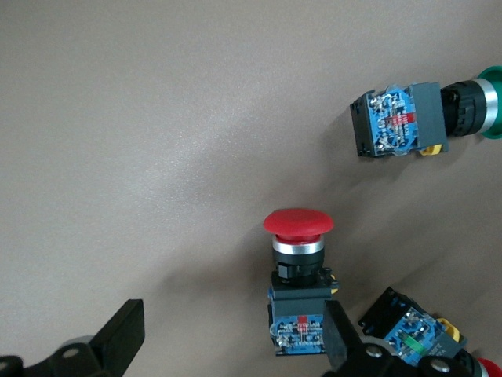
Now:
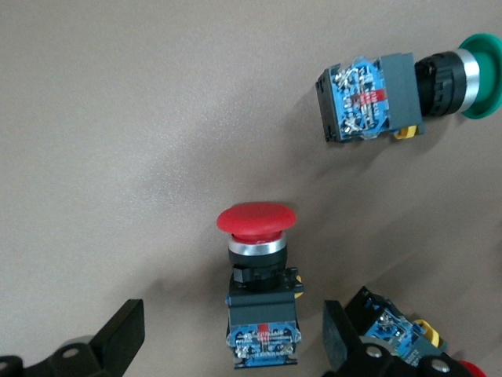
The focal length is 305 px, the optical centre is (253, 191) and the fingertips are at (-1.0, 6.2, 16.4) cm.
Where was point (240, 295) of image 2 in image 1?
[283, 290]
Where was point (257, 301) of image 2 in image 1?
[298, 295]
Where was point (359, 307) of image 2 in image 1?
[386, 304]
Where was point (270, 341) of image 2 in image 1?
[308, 331]
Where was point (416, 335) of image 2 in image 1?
[439, 331]
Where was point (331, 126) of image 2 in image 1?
[365, 143]
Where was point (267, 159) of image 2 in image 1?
[305, 170]
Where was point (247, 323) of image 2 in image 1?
[288, 314]
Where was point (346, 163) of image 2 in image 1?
[376, 176]
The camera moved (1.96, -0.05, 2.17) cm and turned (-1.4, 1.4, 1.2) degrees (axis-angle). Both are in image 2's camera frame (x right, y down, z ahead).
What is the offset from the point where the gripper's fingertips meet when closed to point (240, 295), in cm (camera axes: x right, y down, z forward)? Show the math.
Same point in image 1: (283, 290)
Lens distortion: small
Corrected for the turn = (283, 290) rotated by (1.4, -1.4, -1.2) degrees = (277, 281)
Parallax in x = 277 - 240 = 37 px
Pixels from centre = 277 - 253 = 24 px
Depth = (focal length * move right - pixels from centre * move ahead) / parallax = (305 * 1.96 - 24 * 2.17) / 37 = (597.8 - 52.08) / 37 = 545.72 / 37 = 14.7 cm
Right of the camera = (x - centre x) * depth / focal length = (240 - 253) * 14.7 / 305 = -0.6 cm
Down from the camera = (y - centre y) * depth / focal length = (295 - 191) * 14.7 / 305 = 5.0 cm
From the fingertips = (right, down, depth) - fingertips = (-0.6, 5.0, 14.7) - (-1.0, 6.2, 16.4) = (0.4, -1.2, -1.7) cm
Between the fingers? maybe
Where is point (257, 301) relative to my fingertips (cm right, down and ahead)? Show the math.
Same point in image 1: (298, 295)
Lens distortion: small
Corrected for the turn = (298, 295) rotated by (1.4, -1.4, -1.2) degrees = (292, 286)
Parallax in x = 292 - 257 = 35 px
Pixels from centre = 292 - 253 = 39 px
Depth = (focal length * move right - pixels from centre * move ahead) / parallax = (305 * 1.96 - 39 * 2.17) / 35 = (597.8 - 84.63) / 35 = 513.17 / 35 = 14.7 cm
Right of the camera = (x - centre x) * depth / focal length = (257 - 253) * 14.7 / 305 = 0.2 cm
Down from the camera = (y - centre y) * depth / focal length = (301 - 191) * 14.7 / 305 = 5.3 cm
From the fingertips = (right, down, depth) - fingertips = (0.2, 5.3, 14.7) - (-1.0, 6.2, 16.4) = (1.2, -0.9, -1.7) cm
Between the fingers? maybe
